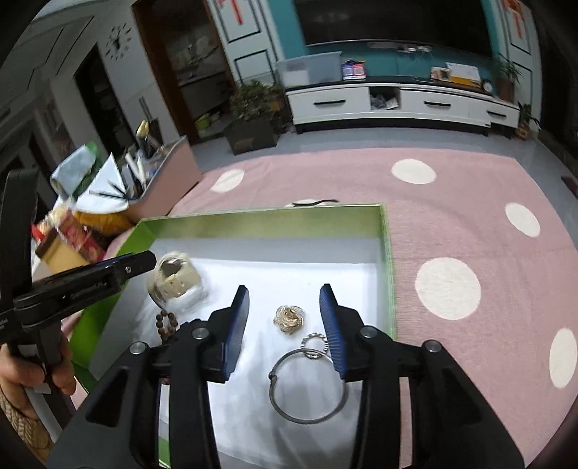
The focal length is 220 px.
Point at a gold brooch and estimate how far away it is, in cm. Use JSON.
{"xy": [288, 318], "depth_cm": 17.6}
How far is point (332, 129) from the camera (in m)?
1.581
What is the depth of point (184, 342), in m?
0.067
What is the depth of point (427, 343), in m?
0.064
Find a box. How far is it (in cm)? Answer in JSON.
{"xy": [260, 214], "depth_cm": 18.8}
